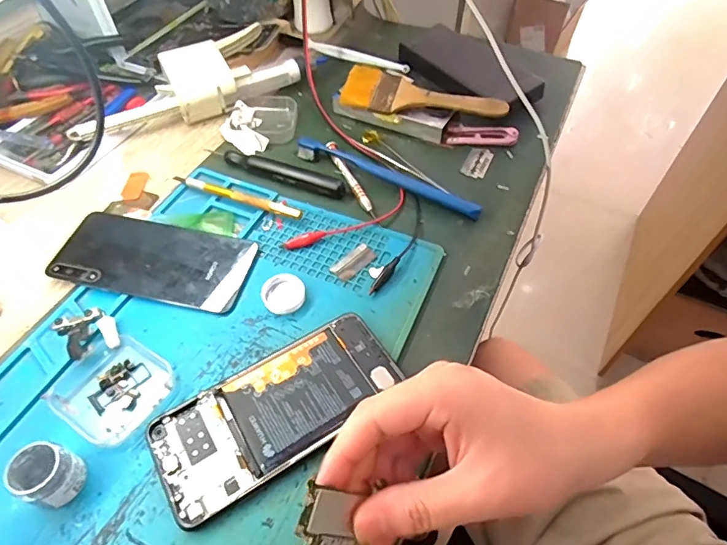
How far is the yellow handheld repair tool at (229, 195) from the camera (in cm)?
42.6
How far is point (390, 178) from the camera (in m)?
0.433
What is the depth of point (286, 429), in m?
0.301
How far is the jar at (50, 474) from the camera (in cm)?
27.4
